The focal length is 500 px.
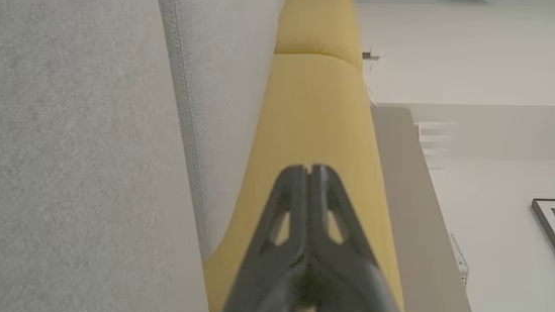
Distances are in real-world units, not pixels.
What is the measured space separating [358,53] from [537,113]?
861 mm

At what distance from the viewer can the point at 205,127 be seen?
70.6cm

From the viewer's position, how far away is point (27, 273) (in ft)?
0.731

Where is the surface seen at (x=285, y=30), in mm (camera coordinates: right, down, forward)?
(32, -486, 1898)

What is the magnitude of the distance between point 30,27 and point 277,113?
3.793 feet

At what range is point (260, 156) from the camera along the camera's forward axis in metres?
1.187

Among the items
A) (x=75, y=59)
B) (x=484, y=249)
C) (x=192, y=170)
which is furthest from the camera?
(x=484, y=249)

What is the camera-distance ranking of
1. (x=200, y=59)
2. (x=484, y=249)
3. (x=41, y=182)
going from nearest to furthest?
(x=41, y=182), (x=200, y=59), (x=484, y=249)

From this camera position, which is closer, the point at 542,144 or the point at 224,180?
the point at 224,180

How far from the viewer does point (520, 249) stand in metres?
1.721

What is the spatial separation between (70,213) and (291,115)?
3.683ft

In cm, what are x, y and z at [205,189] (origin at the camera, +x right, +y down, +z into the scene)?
(-10.6, 4.9, 74.9)

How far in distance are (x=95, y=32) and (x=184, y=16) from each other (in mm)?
343

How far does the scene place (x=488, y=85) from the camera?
2.223m

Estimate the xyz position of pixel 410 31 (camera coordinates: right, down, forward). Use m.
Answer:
(0.775, -0.725, 2.812)

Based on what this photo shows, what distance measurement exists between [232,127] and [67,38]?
0.559m

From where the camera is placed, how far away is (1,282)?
205mm

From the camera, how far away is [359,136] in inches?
51.09

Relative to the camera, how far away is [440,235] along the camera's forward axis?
1394 millimetres

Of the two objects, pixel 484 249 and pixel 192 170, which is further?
pixel 484 249

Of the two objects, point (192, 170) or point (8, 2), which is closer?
point (8, 2)

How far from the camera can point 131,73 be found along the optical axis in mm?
330

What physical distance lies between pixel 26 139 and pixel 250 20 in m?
0.753
